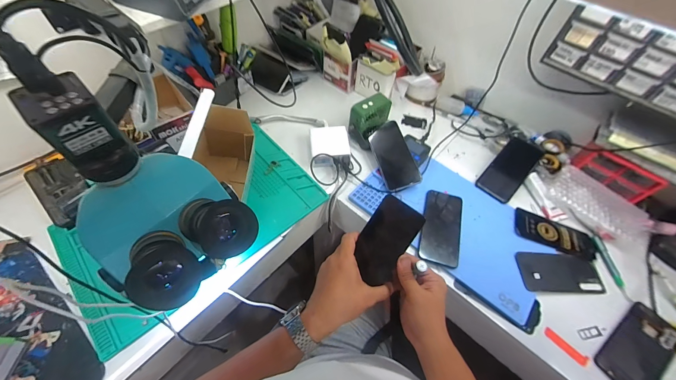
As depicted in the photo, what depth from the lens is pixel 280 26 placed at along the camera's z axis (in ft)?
2.691

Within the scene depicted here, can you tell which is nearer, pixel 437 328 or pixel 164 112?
pixel 437 328

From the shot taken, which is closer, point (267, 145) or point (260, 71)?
point (267, 145)

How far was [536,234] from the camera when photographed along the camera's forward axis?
1.897 ft

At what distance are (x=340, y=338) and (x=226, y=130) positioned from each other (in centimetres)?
49.1

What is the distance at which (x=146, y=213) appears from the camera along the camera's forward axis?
27.8cm

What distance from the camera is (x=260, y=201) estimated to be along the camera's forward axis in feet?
1.936

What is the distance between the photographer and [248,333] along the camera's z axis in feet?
3.440

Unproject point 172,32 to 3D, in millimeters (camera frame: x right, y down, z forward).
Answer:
(-361, -344, 625)

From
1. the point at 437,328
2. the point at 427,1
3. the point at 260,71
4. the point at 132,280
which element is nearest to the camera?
the point at 132,280

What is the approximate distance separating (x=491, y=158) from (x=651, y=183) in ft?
0.920

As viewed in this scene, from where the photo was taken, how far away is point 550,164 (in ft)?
2.155

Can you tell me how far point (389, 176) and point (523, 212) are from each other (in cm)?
29.3

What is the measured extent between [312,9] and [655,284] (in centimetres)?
100.4

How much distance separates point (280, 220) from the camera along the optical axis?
57.2 centimetres

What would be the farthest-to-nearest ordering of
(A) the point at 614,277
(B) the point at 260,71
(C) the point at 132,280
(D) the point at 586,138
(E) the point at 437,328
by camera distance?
(B) the point at 260,71 > (D) the point at 586,138 > (A) the point at 614,277 > (E) the point at 437,328 > (C) the point at 132,280

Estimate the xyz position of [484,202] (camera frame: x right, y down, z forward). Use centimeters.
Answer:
(31.2, 2.7, 60.9)

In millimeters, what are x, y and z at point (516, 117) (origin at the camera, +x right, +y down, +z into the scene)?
(457, -185, 734)

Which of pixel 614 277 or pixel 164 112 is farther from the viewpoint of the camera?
pixel 164 112

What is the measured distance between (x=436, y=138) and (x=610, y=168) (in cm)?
34.7

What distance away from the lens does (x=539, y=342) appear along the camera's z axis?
0.477 metres

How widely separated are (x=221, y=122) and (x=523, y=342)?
0.652m

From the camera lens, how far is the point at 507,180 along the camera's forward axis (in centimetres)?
76.3
